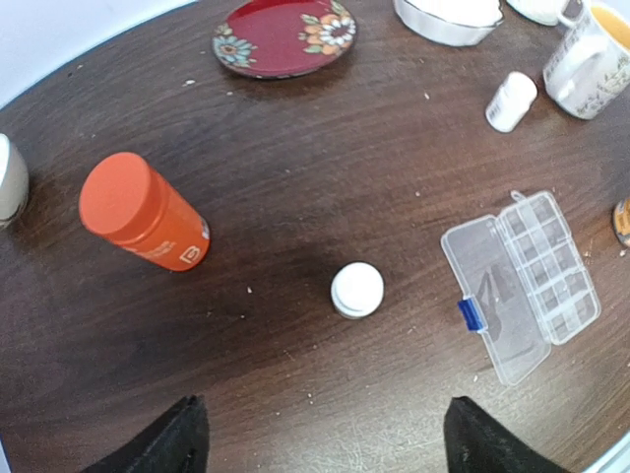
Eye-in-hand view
Query: Suppose the camera faces due south. Is the flowered mug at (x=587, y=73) on the west or east side of the orange bottle at (x=128, y=204)?
Result: west
Query: If someone wrongly assumed the orange bottle at (x=128, y=204) and the small white bottle at (x=517, y=93) were equally far from the camera, would they underestimate or overestimate how big the small white bottle at (x=517, y=93) is compared with the orange bottle at (x=128, y=204)?
Result: underestimate
Query: Moving straight at a fixed speed, which of the small white bottle at (x=517, y=93) or the orange bottle at (x=128, y=204) would take the camera fewer seconds to touch?
Result: the orange bottle
Query: Which way would a fan aimed from the orange bottle at (x=128, y=204) at the flowered mug push the air, left or right as seen by the camera?
Result: right
Query: If this photo were flipped top to bottom, which half would the small white bottle at (x=517, y=93) appear in, left or right?
Result: right
